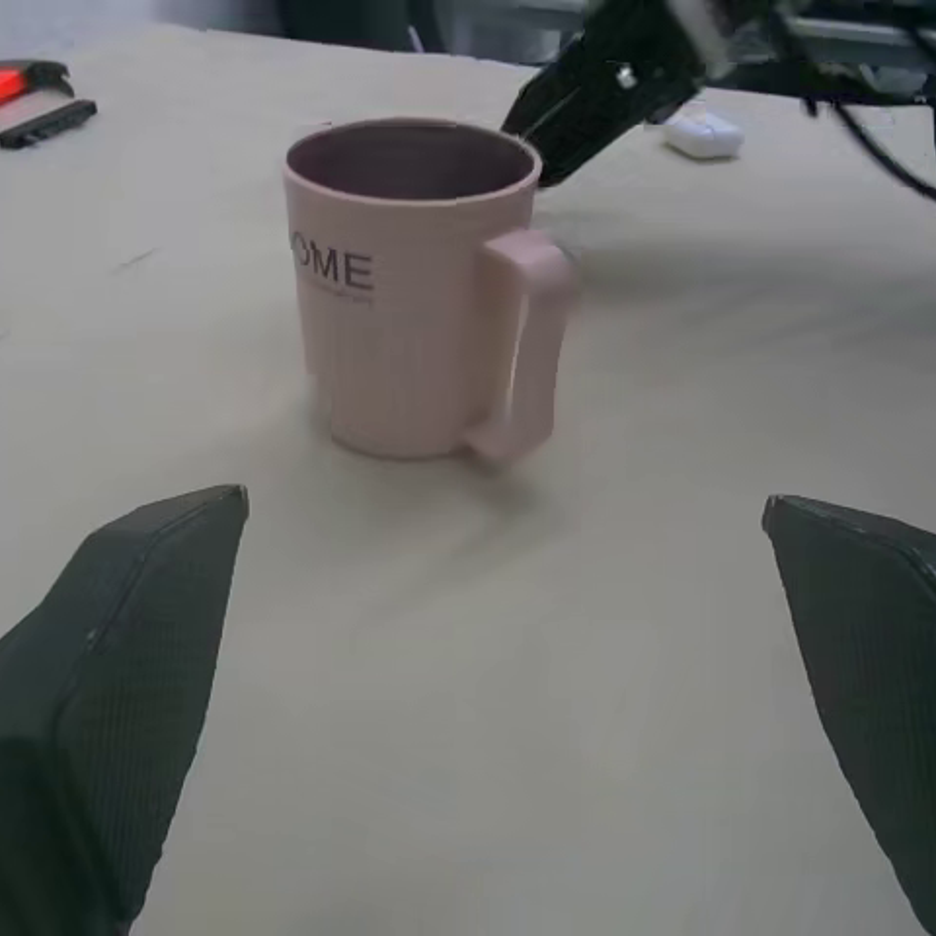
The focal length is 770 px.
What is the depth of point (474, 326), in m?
0.230
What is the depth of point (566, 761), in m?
0.183
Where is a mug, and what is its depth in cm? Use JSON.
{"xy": [416, 293], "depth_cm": 22.0}
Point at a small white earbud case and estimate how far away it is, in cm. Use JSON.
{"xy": [701, 131], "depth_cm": 48.7}
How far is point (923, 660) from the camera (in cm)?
6.9
